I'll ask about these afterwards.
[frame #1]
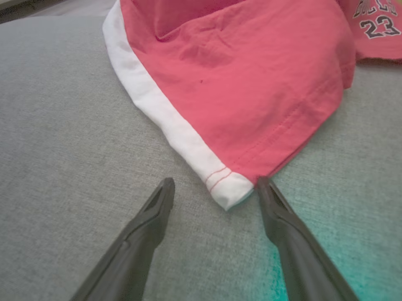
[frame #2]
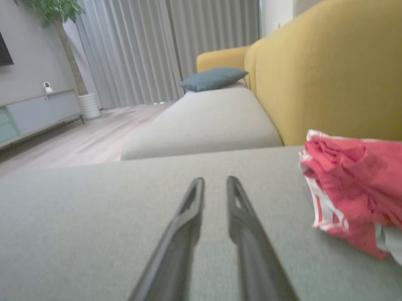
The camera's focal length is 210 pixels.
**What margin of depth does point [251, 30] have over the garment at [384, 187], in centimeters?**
Point [251, 30] is 321.9 centimeters farther back.

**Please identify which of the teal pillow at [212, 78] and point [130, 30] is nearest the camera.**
The teal pillow at [212, 78] is closer.

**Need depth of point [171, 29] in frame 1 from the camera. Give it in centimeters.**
Approximately 21.8 centimeters.

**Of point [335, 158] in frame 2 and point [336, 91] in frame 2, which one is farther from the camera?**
Point [336, 91] in frame 2 is further.

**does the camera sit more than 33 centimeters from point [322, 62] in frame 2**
yes

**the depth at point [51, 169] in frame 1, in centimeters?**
Approximately 12.9 centimeters.

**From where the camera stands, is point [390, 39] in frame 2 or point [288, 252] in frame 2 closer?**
Closer: point [288, 252] in frame 2

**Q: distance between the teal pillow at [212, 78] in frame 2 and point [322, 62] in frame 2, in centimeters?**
Roughly 132.0 centimeters.

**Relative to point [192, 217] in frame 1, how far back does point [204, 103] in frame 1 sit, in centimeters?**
That's about 4.4 centimeters.

